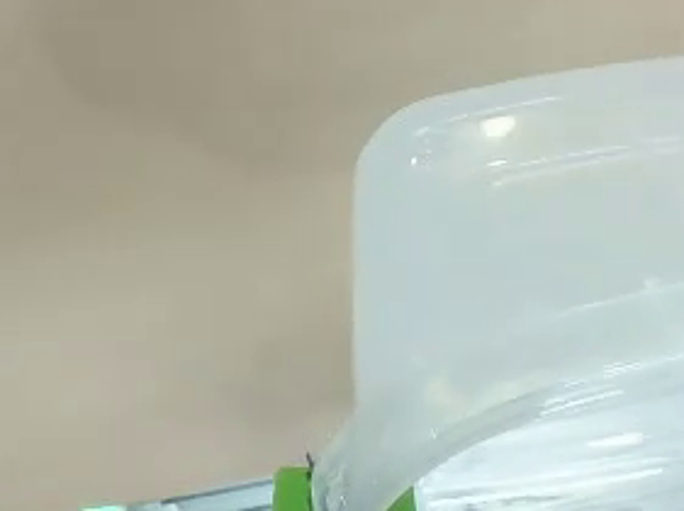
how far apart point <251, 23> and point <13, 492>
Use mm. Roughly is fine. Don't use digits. two hundred seventy-six millimetres
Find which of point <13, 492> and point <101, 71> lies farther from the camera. point <13, 492>
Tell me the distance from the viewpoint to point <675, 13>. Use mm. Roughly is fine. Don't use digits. three hundred twenty millimetres
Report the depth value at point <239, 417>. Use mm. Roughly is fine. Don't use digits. four hundred thirteen millimetres
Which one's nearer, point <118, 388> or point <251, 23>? point <251, 23>
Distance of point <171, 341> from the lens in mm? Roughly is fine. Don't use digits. three hundred eighty-one millimetres
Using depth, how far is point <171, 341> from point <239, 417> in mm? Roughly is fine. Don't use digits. fifty-seven millimetres
